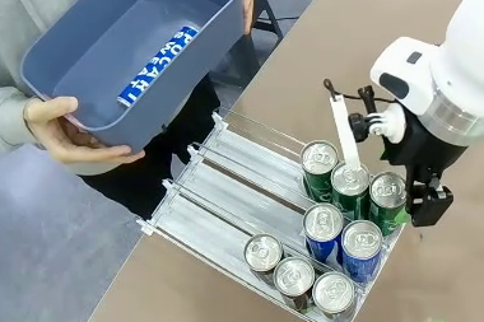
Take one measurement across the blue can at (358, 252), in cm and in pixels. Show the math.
Physical size: about 4.5 cm
Edge pixels: (343, 252), (380, 252)
Size in pixels = 380 - 343 = 37 px
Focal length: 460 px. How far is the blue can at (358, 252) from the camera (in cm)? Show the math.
Depth = focal length * physical size / size in pixels = 460 * 4.5 / 37 = 55.9 cm
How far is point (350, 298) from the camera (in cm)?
55.1
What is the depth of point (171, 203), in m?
0.76
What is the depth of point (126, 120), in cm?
50.5
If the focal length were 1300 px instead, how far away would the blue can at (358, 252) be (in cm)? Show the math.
Depth = focal length * physical size / size in pixels = 1300 * 4.5 / 37 = 158.1 cm
